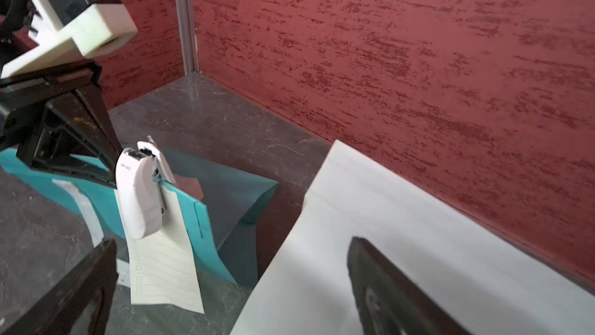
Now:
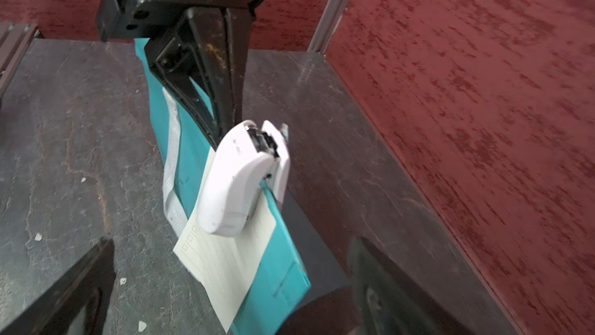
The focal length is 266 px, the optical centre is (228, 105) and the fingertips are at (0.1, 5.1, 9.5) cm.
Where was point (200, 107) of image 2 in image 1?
[90, 168]
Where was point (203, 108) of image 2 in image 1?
[93, 167]
